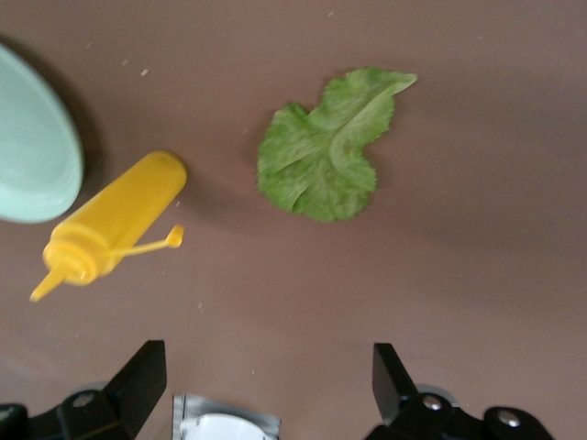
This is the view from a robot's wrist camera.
Operator: Would turning the camera left swing it away from or toward the yellow squeeze bottle near [90, 242]?
Robot: Toward.
Operator: After a quarter turn clockwise of the image, which of the yellow squeeze bottle near [90, 242] or the leaf lies closer to the left edge?
Robot: The yellow squeeze bottle.
Operator: Suppose a hand passes sideways just in front of the lens, blocking the yellow squeeze bottle near [90, 242] earlier than the leaf. From which side, left or right, did it enter?
Robot: Left.
Operator: Hit the mint-green plate near [41, 162] from its right side, as seen in the image: would it move toward the picture's middle?
Robot: No.
